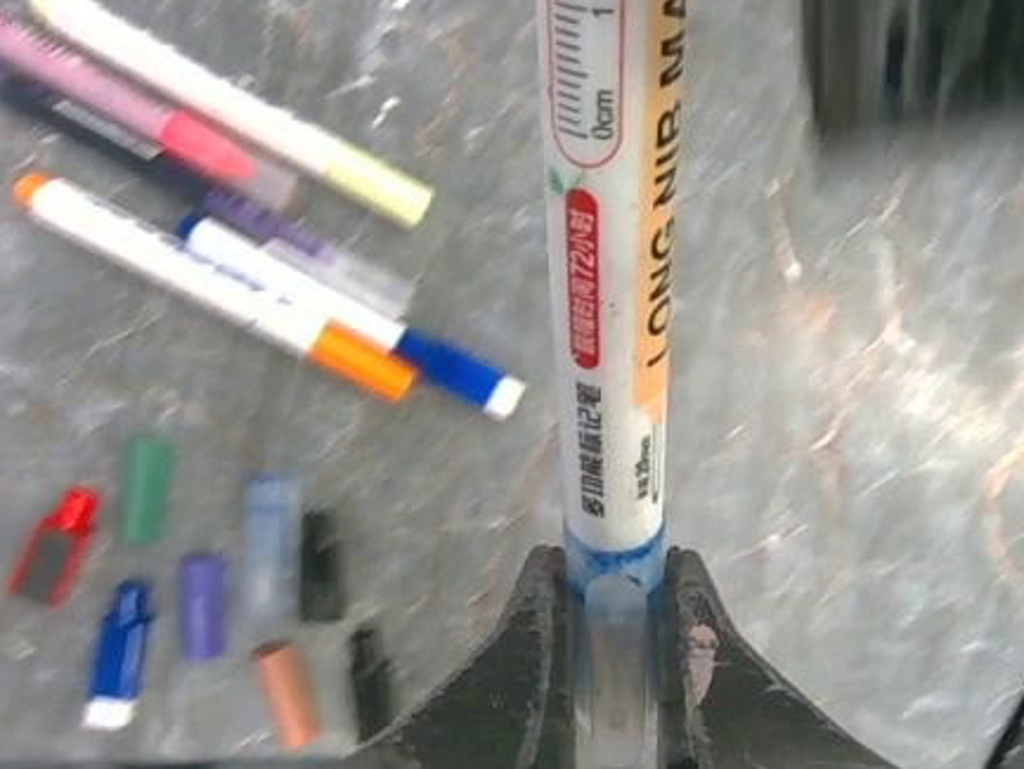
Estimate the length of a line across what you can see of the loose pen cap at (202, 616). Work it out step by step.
Actual size: about 3.2 cm
Edge pixels: (202, 554), (202, 661)
Size in pixels = 661 - 554 = 107 px
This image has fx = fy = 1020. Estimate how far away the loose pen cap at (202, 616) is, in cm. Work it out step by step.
Depth = focal length * actual size / size in pixels = 1020 * 3.2 / 107 = 30.5 cm
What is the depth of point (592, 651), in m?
0.102
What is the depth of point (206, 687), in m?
0.310
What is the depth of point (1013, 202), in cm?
35.4
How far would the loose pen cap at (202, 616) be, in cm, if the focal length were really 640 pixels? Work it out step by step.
Depth = focal length * actual size / size in pixels = 640 * 3.2 / 107 = 19.1 cm
